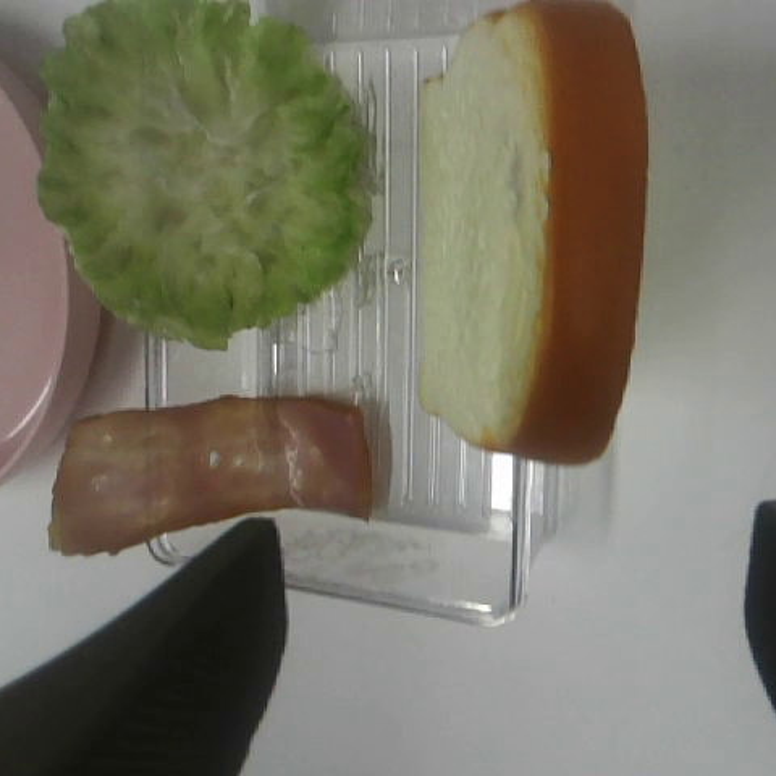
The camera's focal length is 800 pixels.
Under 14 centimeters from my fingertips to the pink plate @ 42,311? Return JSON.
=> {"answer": false}
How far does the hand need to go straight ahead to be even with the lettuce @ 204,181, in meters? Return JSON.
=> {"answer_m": 0.175}
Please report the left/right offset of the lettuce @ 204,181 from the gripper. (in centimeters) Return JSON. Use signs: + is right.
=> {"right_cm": -9.7}
